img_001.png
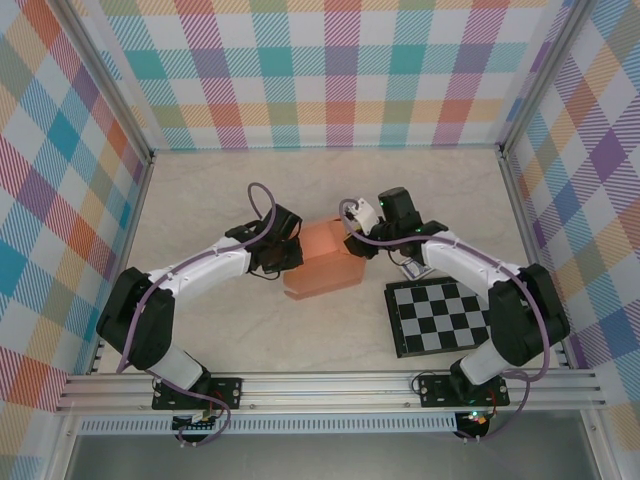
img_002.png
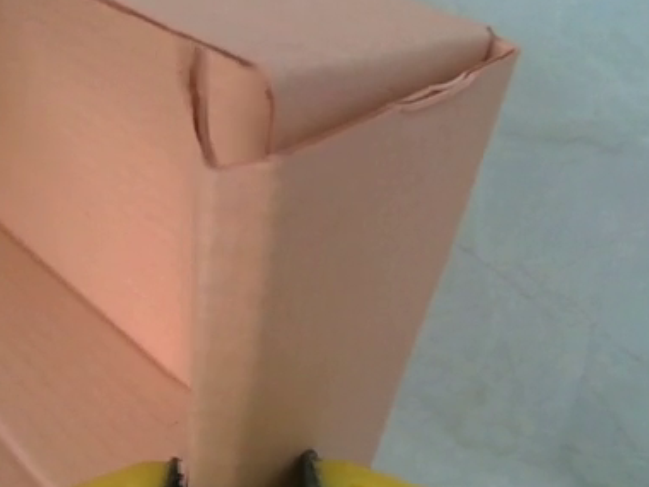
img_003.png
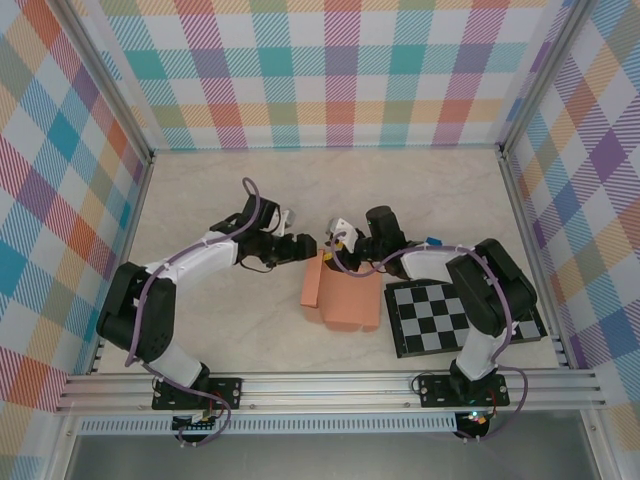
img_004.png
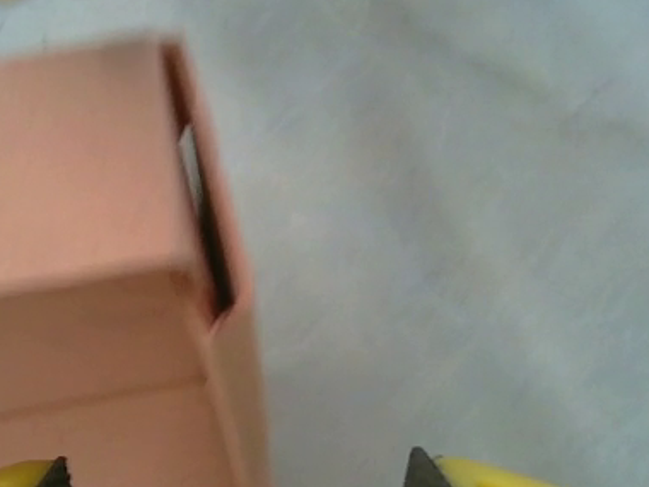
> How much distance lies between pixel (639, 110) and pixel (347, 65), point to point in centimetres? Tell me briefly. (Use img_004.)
They're about 8.9 cm apart.
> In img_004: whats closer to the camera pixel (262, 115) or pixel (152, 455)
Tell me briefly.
Closer: pixel (152, 455)
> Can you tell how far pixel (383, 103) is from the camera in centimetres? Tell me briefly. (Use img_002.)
The depth is 7.8 cm.
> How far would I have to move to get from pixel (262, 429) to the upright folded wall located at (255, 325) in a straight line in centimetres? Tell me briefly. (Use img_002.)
They're about 1.9 cm apart.
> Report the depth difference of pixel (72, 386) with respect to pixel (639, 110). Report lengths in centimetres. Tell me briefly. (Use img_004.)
That's about -7.2 cm.
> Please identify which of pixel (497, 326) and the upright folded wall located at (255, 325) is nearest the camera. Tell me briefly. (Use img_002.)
That's the upright folded wall located at (255, 325).
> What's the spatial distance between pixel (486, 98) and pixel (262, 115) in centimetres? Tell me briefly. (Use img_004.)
Somewhere around 6.9 cm.
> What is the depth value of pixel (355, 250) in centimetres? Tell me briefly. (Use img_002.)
I'd estimate 8.6 cm.
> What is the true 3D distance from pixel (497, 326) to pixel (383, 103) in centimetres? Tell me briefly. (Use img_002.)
16.2 cm or so.
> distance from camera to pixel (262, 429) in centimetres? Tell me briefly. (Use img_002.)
Looks like 8.5 cm.
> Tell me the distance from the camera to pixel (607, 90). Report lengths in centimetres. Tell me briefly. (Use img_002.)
Somewhere near 25.8 cm.
